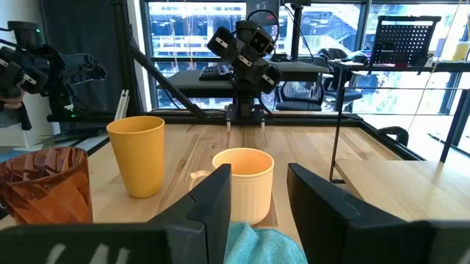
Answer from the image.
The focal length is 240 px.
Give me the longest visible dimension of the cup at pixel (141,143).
approximately 135 mm

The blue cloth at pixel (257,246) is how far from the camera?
approximately 296 mm

